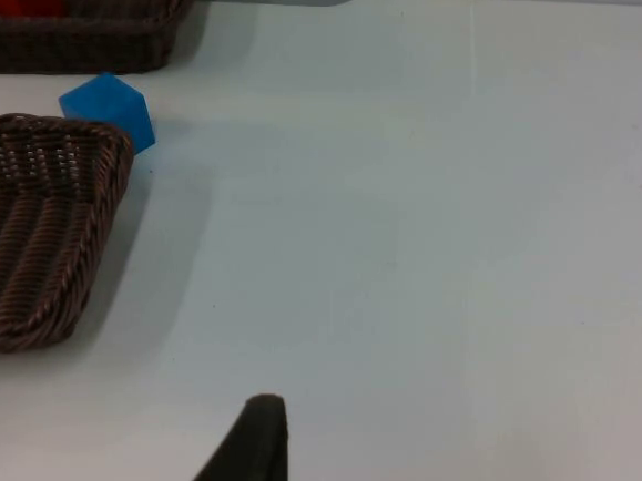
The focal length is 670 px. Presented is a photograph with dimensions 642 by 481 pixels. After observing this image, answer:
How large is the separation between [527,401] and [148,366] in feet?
0.80

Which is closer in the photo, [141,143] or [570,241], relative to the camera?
[570,241]

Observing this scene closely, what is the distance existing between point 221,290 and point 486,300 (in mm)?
187

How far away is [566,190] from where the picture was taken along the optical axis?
1.777 ft

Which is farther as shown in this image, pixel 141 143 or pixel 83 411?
pixel 141 143

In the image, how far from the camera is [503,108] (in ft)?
2.00

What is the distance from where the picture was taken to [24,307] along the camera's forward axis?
0.46 metres

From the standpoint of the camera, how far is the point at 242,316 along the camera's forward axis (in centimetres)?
46.6

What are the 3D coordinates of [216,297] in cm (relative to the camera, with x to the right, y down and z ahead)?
(-7.4, 4.1, 47.7)

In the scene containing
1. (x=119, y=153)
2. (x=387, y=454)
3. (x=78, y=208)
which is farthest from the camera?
(x=78, y=208)

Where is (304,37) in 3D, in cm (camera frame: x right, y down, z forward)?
(-1.7, -20.5, 69.0)

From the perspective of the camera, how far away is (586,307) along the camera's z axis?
0.47 m

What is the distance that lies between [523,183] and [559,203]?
32 millimetres

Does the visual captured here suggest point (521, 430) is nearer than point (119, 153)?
Yes

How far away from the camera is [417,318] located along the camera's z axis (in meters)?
0.46

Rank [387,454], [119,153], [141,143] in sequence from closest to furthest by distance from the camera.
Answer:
[387,454] < [119,153] < [141,143]

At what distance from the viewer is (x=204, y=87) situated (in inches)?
25.08

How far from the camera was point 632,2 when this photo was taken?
72.2cm

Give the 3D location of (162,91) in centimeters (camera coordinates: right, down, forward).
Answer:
(-14.7, -13.9, 63.3)

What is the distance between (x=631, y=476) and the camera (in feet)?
1.27

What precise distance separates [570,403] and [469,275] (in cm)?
11.2

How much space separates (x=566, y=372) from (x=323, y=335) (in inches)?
6.20

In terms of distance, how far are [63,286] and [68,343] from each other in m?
0.07
